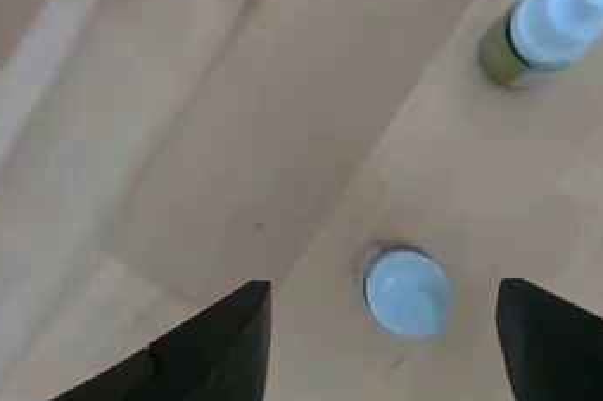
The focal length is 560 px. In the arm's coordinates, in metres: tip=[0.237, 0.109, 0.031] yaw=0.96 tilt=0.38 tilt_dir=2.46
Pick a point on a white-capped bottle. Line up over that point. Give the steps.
White-capped bottle: at (405, 291)
Where the gripper would land: (385, 298)
Gap right in the image: about 0.004 m
Gap up in the image: about 0.001 m
Image right, in the arm's axes = (cos(yaw), sin(yaw)) = (cos(0.96), sin(0.96)) = (0.574, 0.819)
Image up, in the arm's axes = (-sin(yaw), cos(yaw)) = (-0.819, 0.574)
Move = gap right * image right + gap up * image up = 0.004 * (0.574, 0.819) + 0.001 * (-0.819, 0.574) = (0.001, 0.004) m
Goal = tip + move = (0.237, 0.109) + (0.001, 0.004) = (0.238, 0.113) m
Distance to move = sqrt(0.001^2 + 0.004^2) = 0.004 m
Lined up already (within 0.02 m)? 0.004 < 0.02, so yes
